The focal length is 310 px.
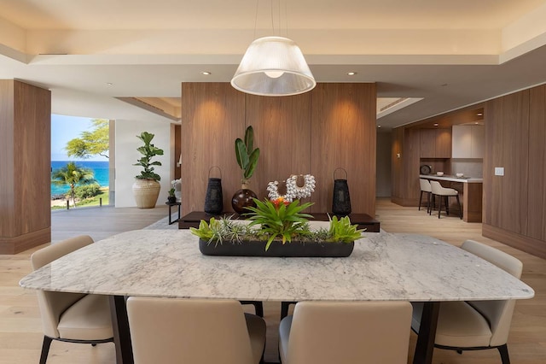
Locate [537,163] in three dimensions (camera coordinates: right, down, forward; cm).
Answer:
(383, -26, 445)

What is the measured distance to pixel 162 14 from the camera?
11.3ft

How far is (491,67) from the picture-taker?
374 cm

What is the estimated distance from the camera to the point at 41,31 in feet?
12.4

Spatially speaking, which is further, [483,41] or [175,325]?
[483,41]

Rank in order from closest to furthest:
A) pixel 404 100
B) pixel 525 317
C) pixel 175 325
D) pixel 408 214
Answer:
pixel 175 325 → pixel 525 317 → pixel 404 100 → pixel 408 214

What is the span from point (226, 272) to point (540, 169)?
5.06 m

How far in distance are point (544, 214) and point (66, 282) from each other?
5561 mm

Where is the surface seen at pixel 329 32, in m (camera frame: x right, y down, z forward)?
(0.70, -1.84, 3.79)

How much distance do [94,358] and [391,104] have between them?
738 centimetres

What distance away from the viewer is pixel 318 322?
1.04 m

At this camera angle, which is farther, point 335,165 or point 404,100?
point 404,100

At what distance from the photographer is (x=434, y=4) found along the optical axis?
3.21 metres

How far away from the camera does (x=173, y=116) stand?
8.31 meters

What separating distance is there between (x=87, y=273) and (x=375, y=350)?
1.27 m

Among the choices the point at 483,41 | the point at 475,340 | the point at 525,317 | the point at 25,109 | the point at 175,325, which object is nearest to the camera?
the point at 175,325

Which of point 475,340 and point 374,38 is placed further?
point 374,38

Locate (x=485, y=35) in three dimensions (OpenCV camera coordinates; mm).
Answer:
(2554, -1762, 3713)

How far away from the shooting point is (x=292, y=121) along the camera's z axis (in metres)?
4.44

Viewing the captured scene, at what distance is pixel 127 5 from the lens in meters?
3.24

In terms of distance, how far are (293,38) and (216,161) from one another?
1.94 meters

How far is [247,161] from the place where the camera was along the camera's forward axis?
4.16 metres

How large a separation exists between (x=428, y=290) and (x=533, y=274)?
3.45 meters
